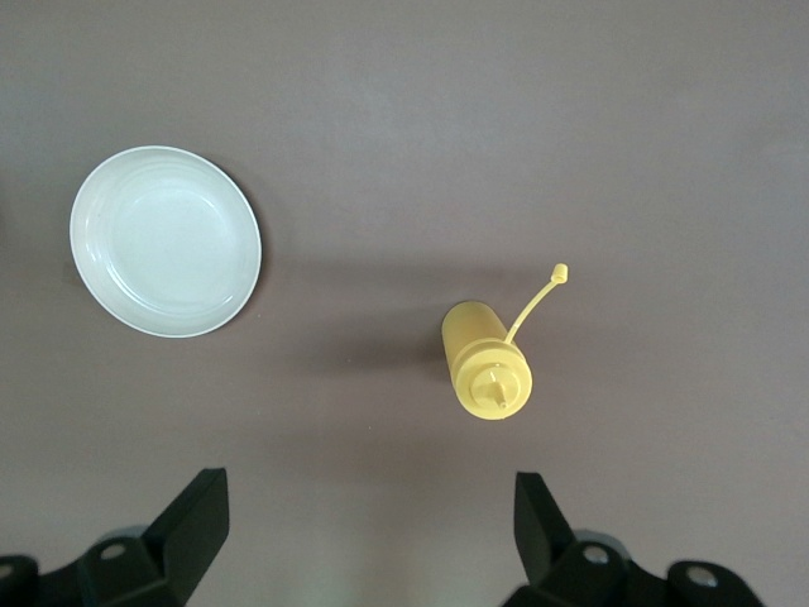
From where this photo was taken, how far away is the bottle located at (x=487, y=367)?
Answer: approximately 38.1 cm
Is the bottle located at (x=487, y=367) rightward of where the gripper currently is?
Answer: yep
